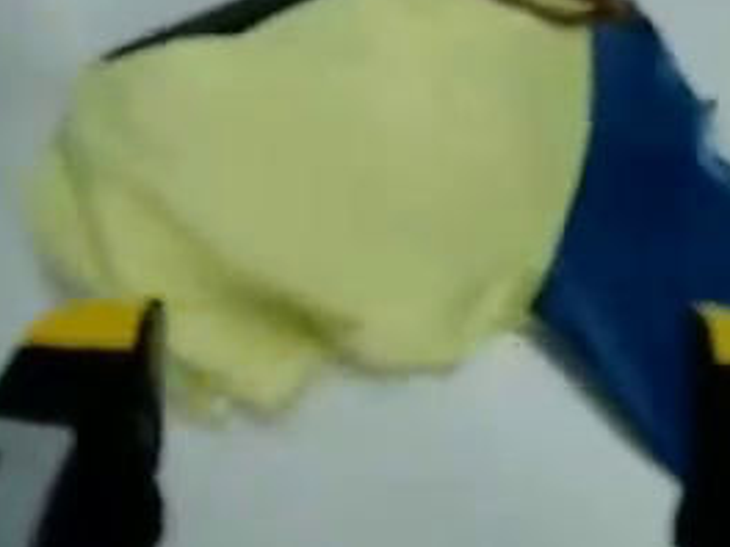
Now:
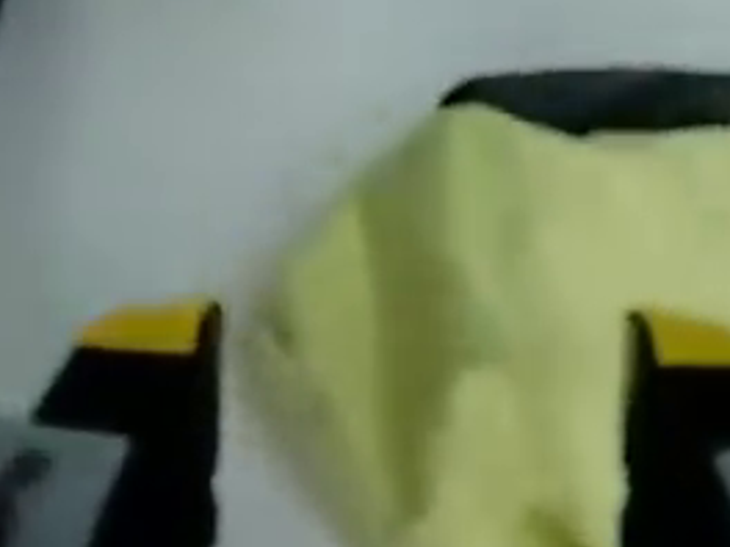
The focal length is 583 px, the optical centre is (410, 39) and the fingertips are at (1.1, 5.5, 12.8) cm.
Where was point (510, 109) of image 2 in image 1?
[170, 39]
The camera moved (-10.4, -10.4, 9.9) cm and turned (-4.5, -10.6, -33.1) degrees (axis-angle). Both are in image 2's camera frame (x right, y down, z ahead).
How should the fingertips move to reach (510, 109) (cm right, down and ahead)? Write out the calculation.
Same point in image 1: (170, 39)
Lens distortion: too large to triangulate
Depth by eye: about 21.6 cm
Right of the camera = (x - centre x) * depth / focal length = (510 - 410) * 21.6 / 583 = 3.7 cm
Down from the camera = (y - centre y) * depth / focal length = (109 - 39) * 21.6 / 583 = 2.6 cm
Offset = (right, down, depth) - fingertips = (3.7, 2.6, 21.6) - (1.1, 5.5, 12.8) = (2.6, -2.9, 8.8) cm
Between the fingers? no
